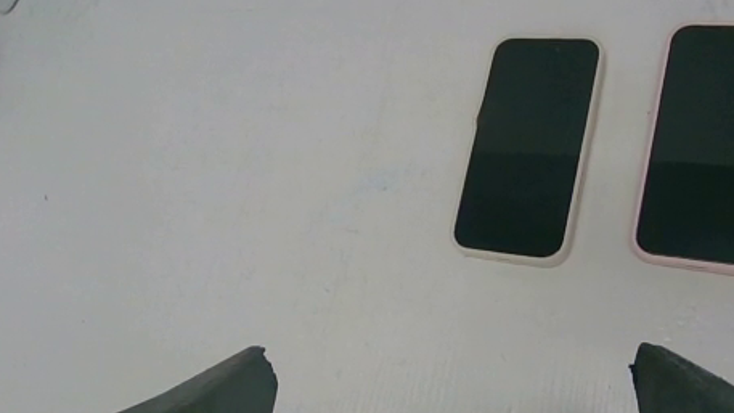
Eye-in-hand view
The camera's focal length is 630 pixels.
If I nudge the phone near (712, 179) horizontally to decrease its separation from the gripper, does it move right or left?
left
To make the centring error on the phone worse, should the camera be rotated left or right?
left
